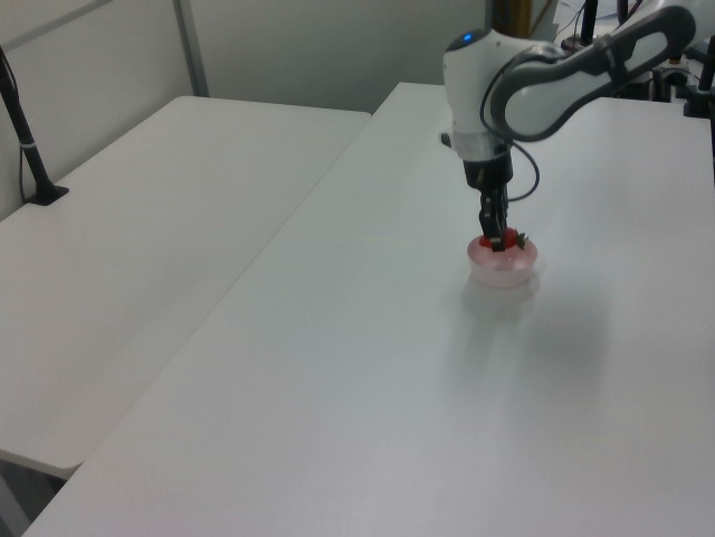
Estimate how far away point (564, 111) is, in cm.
87.8
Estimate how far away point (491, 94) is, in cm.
97.7
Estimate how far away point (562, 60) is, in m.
0.938
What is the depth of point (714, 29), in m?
0.832
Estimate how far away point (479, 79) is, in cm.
96.4
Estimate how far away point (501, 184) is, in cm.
106.0
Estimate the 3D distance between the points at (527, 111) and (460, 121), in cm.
15.2
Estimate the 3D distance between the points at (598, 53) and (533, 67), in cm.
8.3
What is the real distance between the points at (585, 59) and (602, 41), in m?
0.029
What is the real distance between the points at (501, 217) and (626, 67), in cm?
32.4
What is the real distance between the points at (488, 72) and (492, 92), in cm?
3.0
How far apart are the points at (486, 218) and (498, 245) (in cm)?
8.2
